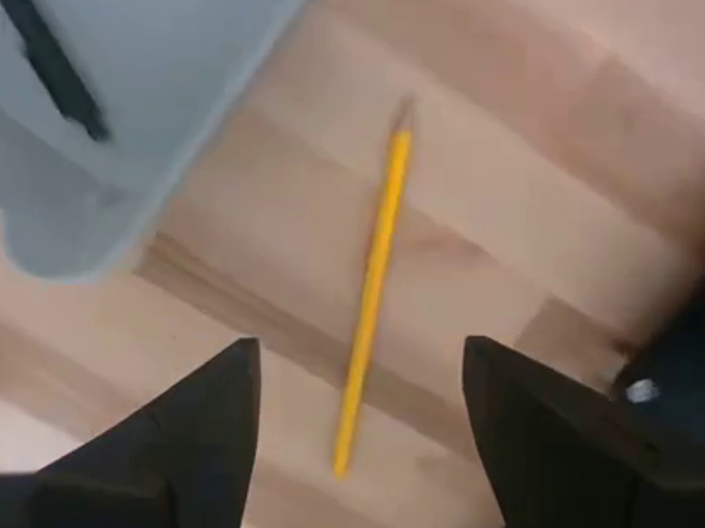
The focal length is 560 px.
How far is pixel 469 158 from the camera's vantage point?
0.722 ft

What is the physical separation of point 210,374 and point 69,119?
0.167 meters

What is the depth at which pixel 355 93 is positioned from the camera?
210 millimetres

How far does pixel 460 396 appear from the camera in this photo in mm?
252

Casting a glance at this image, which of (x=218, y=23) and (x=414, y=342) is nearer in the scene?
(x=218, y=23)

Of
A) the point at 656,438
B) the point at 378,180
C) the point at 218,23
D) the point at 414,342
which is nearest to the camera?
the point at 656,438

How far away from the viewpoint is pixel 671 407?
23.4 centimetres

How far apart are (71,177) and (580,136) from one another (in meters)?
0.201

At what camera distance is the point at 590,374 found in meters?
0.251

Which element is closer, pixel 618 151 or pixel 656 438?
pixel 656 438

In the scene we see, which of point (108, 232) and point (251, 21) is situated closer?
point (251, 21)

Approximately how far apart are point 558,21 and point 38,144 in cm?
20.3

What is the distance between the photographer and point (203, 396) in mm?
76

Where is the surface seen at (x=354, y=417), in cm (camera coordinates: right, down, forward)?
(0.0, 6.9, 25.0)

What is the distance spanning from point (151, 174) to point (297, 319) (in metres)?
0.085

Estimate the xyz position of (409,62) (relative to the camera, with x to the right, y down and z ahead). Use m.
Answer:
(0.021, -0.075, 0.208)

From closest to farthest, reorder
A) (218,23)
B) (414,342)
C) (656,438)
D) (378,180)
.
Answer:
(656,438) < (218,23) < (378,180) < (414,342)

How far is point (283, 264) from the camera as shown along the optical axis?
23.0 centimetres

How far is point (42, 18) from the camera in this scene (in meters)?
0.195

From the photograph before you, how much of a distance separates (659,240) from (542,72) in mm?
84

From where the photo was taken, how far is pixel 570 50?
209 millimetres

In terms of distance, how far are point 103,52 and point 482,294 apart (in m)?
0.178

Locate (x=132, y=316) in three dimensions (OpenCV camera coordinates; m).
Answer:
(-0.096, 0.023, 0.234)
